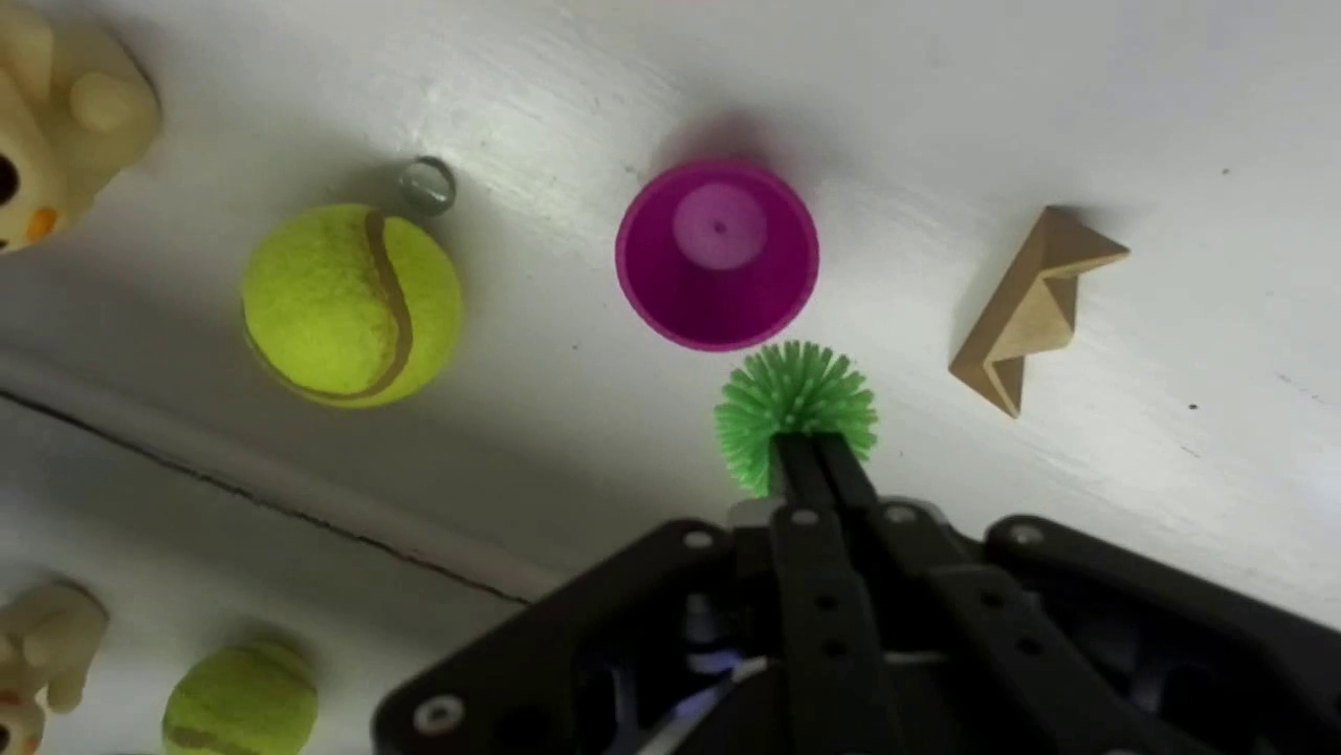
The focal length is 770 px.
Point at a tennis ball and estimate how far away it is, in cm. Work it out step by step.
Position in the image: (351, 289)
Opposite edges: (343, 206), (361, 406)
Size in the image = √((361 - 343)² + (406 - 206)²) = 201 px
True size ≈ 6.0 cm
Distance from the camera = focal length · true size / size in the image = 770 · 6.0 / 201 = 23.0 cm
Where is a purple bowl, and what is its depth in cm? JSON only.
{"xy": [719, 242], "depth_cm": 24.5}
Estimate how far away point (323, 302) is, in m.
0.216
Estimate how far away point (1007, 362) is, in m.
0.252
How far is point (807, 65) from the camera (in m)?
0.223
